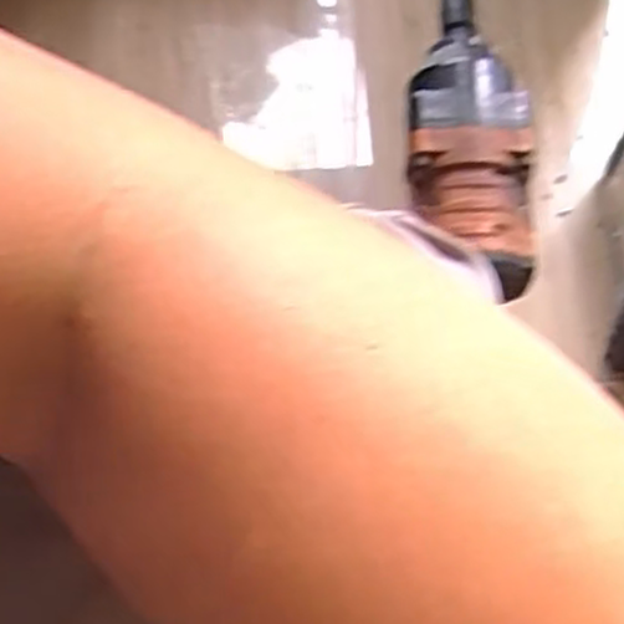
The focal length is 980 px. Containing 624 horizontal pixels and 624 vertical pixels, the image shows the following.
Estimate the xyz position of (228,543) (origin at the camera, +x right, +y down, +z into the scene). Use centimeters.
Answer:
(-1.4, 4.1, 17.9)

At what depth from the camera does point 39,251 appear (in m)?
0.177

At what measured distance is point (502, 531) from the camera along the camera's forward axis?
17.5cm

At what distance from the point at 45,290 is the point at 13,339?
1.1 cm

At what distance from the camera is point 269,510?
17.5cm

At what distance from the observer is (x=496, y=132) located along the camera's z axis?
52.5 cm

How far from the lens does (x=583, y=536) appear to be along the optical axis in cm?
17.8

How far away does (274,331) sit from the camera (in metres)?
0.175

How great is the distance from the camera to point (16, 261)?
0.177 meters

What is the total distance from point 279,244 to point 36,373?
0.167 feet

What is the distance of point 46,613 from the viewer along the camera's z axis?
27.8 centimetres

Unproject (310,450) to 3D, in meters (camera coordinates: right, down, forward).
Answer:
(0.000, 0.024, 0.173)

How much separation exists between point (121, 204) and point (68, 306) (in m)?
0.020

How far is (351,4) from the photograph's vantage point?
96.1cm

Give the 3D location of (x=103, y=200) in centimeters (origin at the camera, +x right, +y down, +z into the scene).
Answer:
(-3.7, -2.0, 18.0)

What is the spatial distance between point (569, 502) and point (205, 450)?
0.218 ft

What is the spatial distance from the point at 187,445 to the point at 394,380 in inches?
1.50
